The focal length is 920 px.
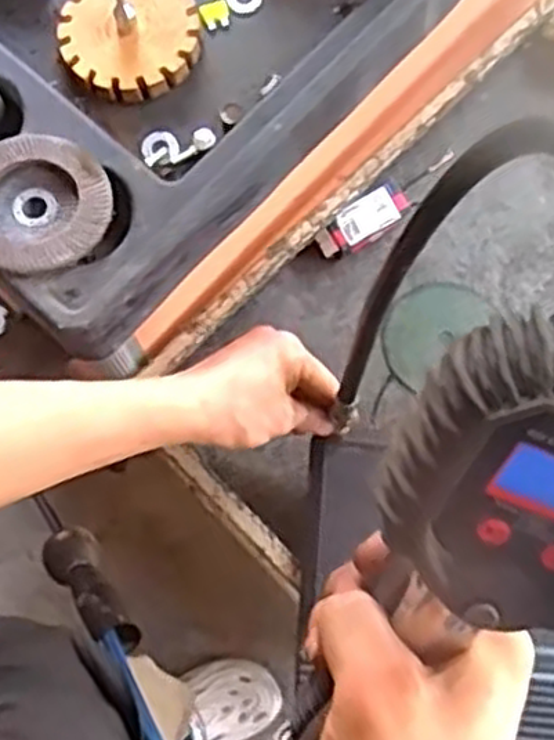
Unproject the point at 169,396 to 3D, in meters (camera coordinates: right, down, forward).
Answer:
(-0.062, 0.014, 0.523)

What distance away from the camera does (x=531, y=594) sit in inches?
10.20

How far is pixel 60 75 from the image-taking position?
571 mm

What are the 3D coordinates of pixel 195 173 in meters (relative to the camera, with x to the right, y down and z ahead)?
(-0.050, -0.120, 0.551)

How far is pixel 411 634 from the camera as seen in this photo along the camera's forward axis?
0.954 feet

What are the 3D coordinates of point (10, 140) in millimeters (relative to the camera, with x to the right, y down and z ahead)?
(-162, -139, 545)

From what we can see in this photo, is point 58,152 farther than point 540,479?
Yes

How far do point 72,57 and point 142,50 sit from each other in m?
0.04

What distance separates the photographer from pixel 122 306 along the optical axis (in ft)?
1.76

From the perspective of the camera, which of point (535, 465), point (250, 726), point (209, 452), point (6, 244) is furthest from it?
point (250, 726)

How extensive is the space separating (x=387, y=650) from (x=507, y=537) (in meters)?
0.06

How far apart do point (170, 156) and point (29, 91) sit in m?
0.10

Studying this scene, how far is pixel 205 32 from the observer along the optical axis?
1.899ft

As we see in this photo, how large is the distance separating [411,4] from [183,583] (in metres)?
0.96

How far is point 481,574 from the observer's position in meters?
0.26

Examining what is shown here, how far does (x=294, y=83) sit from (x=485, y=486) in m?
0.38

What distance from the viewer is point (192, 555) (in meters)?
1.34

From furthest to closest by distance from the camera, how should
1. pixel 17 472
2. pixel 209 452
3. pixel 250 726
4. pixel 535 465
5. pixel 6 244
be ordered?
pixel 250 726 → pixel 209 452 → pixel 6 244 → pixel 17 472 → pixel 535 465

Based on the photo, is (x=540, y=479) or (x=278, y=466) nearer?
(x=540, y=479)

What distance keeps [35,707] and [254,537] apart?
21.3cm

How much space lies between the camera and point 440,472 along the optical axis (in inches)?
9.33

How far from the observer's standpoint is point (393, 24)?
565mm

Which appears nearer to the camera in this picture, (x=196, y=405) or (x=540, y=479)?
(x=540, y=479)
